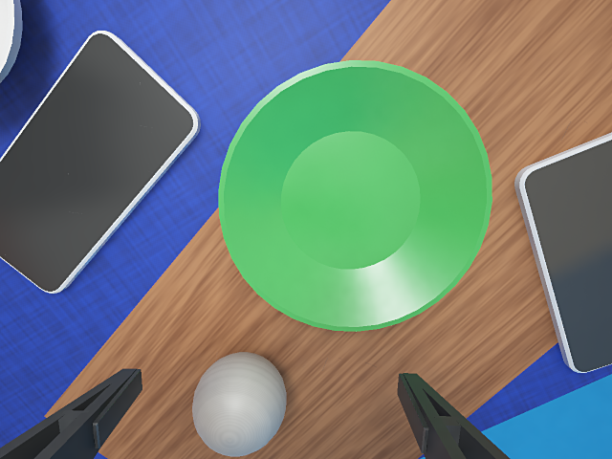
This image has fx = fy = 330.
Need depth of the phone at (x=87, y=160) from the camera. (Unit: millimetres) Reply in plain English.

The range from the camera to the phone at (x=87, y=160) is 193 mm.

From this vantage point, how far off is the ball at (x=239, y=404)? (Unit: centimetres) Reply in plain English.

From the lens, the ball at (x=239, y=404) is about 18 cm away.

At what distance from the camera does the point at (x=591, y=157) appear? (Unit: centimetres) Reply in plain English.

The point at (x=591, y=157) sits 19 cm from the camera.

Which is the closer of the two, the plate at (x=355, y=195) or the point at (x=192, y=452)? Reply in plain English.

Comparing the plate at (x=355, y=195) with the point at (x=192, y=452), the nearer to the camera is the plate at (x=355, y=195).

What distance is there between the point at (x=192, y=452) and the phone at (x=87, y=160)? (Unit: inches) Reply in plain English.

The phone at (x=87, y=160) lies at a distance from the point at (x=192, y=452) of about 9 in.

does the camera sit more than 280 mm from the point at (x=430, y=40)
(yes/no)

No.

